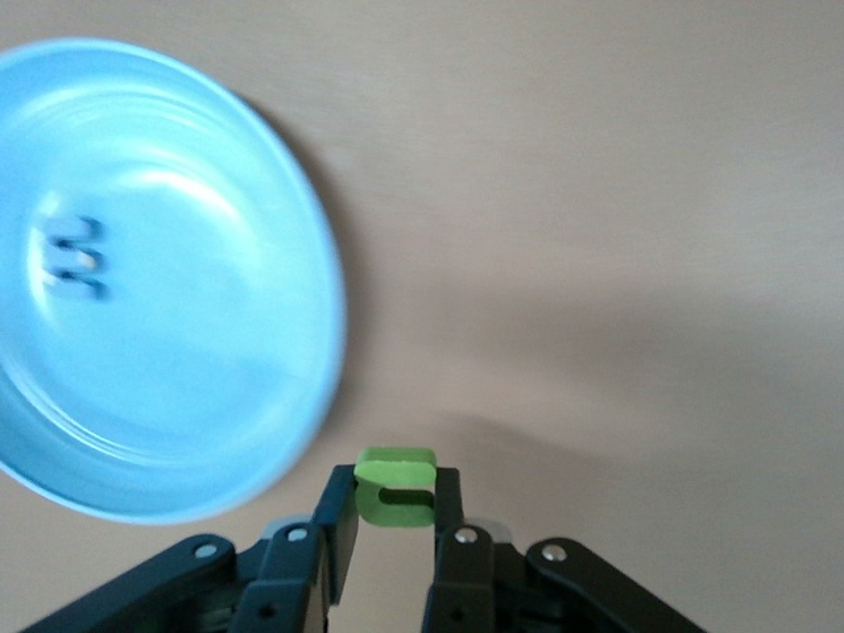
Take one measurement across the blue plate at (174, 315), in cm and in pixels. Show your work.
Actual span ≈ 18.6 cm
Edge pixels: (172, 60), (172, 521)
Span in pixels = 521 − 60 = 461 px
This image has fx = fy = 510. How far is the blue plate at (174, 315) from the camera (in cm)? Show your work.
Depth = focal length × actual span ÷ span in pixels = 510 × 18.6 ÷ 461 = 20.6 cm
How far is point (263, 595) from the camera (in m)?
0.090
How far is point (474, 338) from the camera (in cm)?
21.8
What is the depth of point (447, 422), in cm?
22.6
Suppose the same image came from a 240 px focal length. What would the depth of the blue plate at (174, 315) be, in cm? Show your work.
Depth = focal length × actual span ÷ span in pixels = 240 × 18.6 ÷ 461 = 9.7 cm
